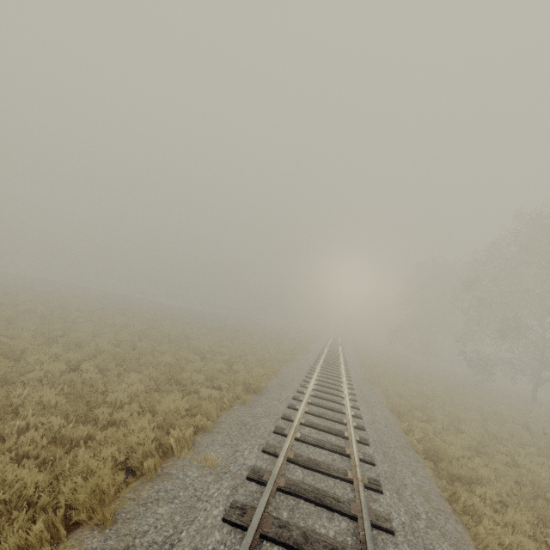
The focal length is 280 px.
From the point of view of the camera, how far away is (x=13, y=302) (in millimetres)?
19016

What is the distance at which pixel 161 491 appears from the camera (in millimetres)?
4398

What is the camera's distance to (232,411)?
8.44 meters

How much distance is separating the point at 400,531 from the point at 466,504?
3085mm

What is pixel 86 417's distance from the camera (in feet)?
21.6

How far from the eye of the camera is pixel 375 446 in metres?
7.56

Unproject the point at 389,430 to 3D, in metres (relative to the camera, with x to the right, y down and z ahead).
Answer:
(3.95, 5.37, 9.46)

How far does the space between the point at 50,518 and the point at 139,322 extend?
19.2 meters

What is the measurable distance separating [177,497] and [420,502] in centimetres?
484

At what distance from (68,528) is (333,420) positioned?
22.4ft

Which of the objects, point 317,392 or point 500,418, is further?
point 500,418

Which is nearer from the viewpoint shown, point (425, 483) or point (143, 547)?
point (143, 547)

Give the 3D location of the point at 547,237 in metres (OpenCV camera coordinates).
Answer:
(23.84, -3.27, 24.03)

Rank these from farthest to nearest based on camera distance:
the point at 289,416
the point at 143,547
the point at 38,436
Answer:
the point at 289,416 > the point at 38,436 > the point at 143,547

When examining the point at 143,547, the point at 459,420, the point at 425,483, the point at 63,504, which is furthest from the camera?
the point at 459,420

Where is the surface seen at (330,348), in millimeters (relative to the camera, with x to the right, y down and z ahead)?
(6595, 8742, 32719)

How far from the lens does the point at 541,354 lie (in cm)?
2436

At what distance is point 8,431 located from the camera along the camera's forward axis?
560 cm

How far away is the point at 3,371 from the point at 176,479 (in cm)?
615

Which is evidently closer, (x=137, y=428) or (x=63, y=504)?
(x=63, y=504)

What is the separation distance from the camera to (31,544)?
3.30 meters

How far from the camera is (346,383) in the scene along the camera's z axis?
14781 mm
